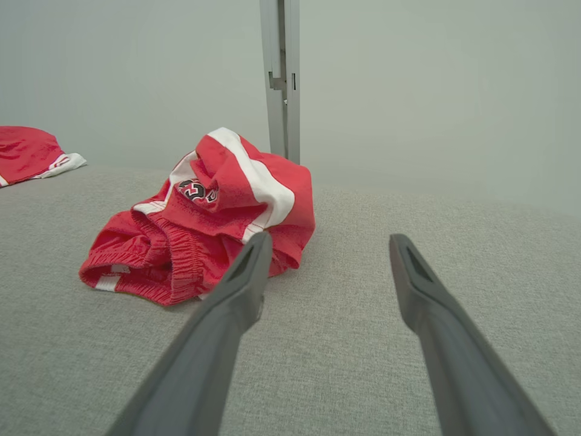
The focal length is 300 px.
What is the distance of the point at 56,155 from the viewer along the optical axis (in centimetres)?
55.4

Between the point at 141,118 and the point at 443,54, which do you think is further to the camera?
the point at 141,118

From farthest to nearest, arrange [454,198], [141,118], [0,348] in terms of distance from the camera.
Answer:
[141,118] → [454,198] → [0,348]

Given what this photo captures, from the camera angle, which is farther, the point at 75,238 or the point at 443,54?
the point at 443,54

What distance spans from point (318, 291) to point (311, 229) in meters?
0.055

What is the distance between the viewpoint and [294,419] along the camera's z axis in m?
0.182

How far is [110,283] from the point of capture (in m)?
0.277

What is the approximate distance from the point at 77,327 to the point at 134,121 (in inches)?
28.24

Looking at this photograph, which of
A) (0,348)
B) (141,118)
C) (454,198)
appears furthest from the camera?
(141,118)

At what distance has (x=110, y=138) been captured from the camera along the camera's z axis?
2.855ft

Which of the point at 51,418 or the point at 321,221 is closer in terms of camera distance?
the point at 51,418

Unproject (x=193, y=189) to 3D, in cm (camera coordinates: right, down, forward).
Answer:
(-7.1, -2.1, 23.2)

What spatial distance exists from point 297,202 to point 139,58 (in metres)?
0.720

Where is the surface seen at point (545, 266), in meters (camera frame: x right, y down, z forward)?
(0.268, 0.051, 0.286)

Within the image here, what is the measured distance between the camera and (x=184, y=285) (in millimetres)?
237

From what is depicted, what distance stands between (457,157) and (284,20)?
50.2cm

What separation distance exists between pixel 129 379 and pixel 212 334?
18.5 centimetres

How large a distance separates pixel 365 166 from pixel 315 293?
55.3 cm

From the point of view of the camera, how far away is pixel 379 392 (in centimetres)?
19.0

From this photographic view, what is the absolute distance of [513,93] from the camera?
23.35 inches

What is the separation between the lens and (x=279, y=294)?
0.857 feet

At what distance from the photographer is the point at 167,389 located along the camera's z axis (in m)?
0.059

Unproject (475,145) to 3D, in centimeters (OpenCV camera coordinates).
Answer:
(43.5, -17.1, 66.1)
